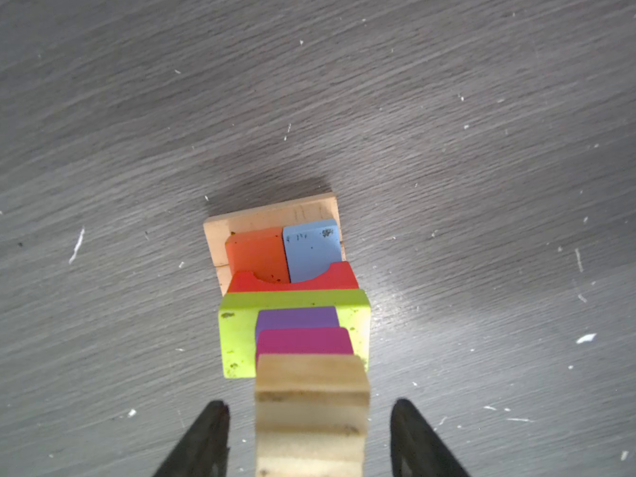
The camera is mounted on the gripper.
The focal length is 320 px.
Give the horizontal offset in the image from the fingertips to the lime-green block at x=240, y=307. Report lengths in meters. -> Just about 0.024 m to the left.
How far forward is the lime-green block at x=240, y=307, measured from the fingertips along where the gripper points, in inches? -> Approx. 1.5 in.
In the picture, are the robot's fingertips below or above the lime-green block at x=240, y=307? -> The robot's fingertips appear below the lime-green block at x=240, y=307 in the picture.
